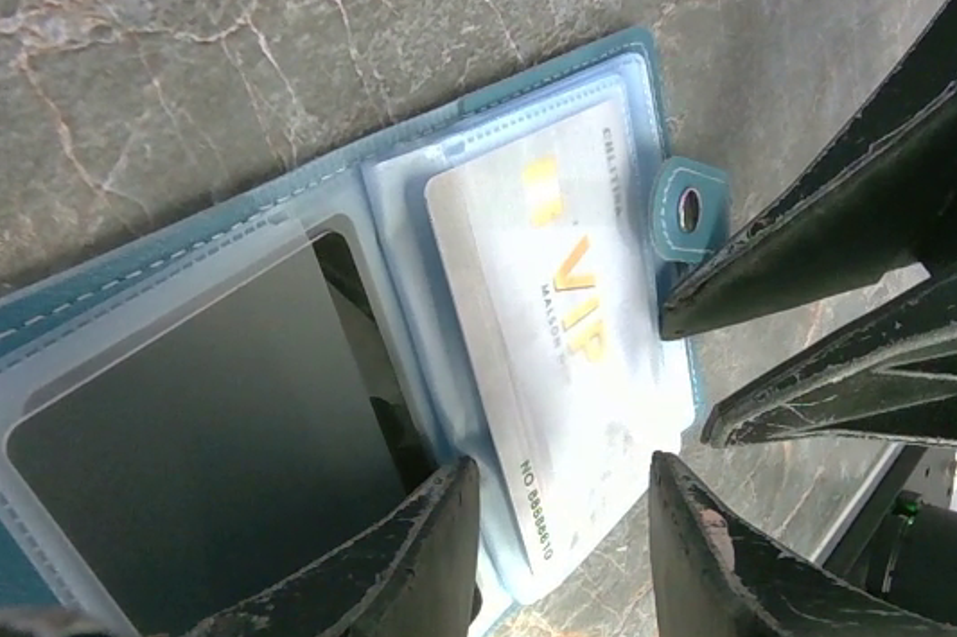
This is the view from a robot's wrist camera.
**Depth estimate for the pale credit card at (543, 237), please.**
5.7 inches

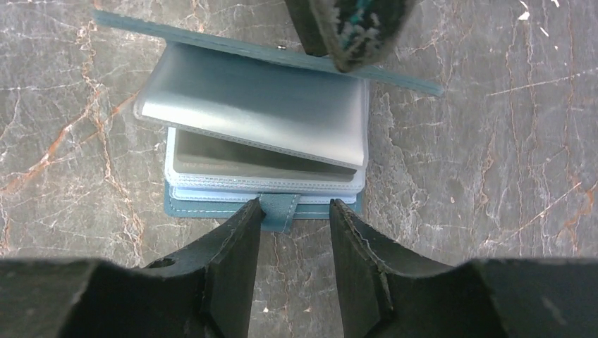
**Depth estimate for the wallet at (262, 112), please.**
4.7 inches

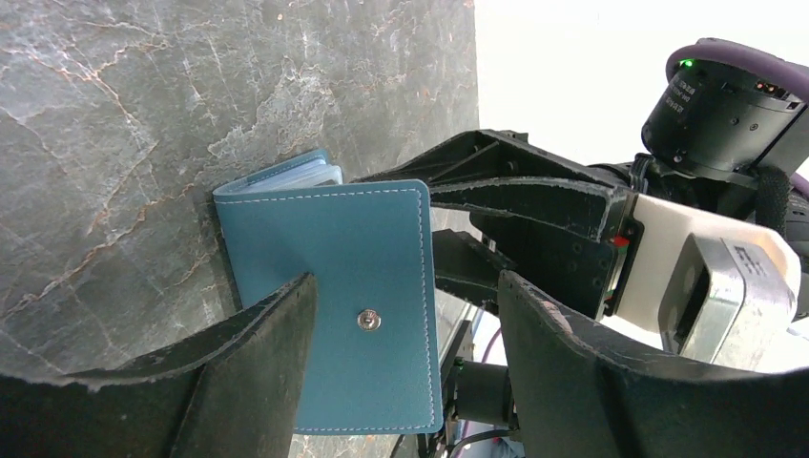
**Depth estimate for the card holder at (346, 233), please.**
5.8 inches

